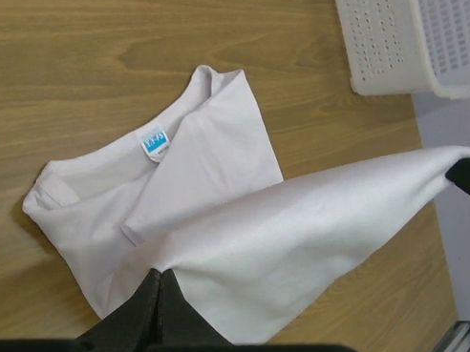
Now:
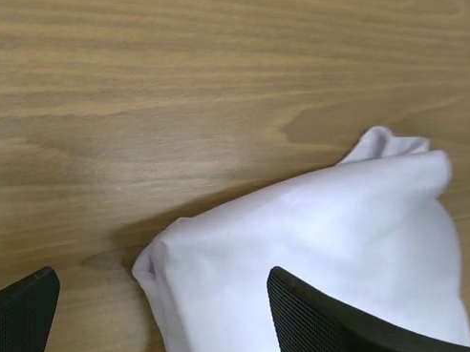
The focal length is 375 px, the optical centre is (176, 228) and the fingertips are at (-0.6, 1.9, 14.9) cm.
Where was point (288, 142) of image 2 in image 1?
[127, 69]
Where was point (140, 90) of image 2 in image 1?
out of view
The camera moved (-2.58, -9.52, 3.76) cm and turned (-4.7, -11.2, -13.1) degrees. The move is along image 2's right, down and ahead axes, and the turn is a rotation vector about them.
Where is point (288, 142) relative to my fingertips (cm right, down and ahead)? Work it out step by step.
Match in image 1: (127, 69)
Lens distortion: small
With the camera's turn undone = (127, 69) rotated by (4.7, 11.2, 13.1) degrees = (242, 32)
Disparity in y = 32 - 142 = -110 px
Pixels from centre = 32 - 228 = -196 px
Depth = (focal length * move down - pixels from centre * move ahead) / disparity = (375 * (-9.52) - (-196) * 3.76) / (-110) = (-3570 - (-736.96)) / (-110) = -2833.04 / (-110) = 25.8 cm
Right of the camera = (x - centre x) * depth / focal length = (288 - 176) * 25.8 / 375 = 7.7 cm
Down from the camera = (y - centre y) * depth / focal length = (142 - 228) * 25.8 / 375 = -5.9 cm
From the fingertips = (right, down, depth) - fingertips = (7.7, -5.9, 25.8) - (-0.6, 1.9, 14.9) = (8.3, -7.8, 10.9) cm
Between the fingers? no
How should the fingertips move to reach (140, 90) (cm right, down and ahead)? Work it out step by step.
Match in image 1: out of view, so can't triangulate
Depth ~ 20.9 cm
Right of the camera = (x - centre x) * depth / focal length = (140 - 176) * 20.9 / 375 = -2.0 cm
Down from the camera = (y - centre y) * depth / focal length = (90 - 228) * 20.9 / 375 = -7.7 cm
From the fingertips = (right, down, depth) - fingertips = (-2.0, -7.7, 20.9) - (-0.6, 1.9, 14.9) = (-1.4, -9.6, 6.0) cm
Between the fingers? no
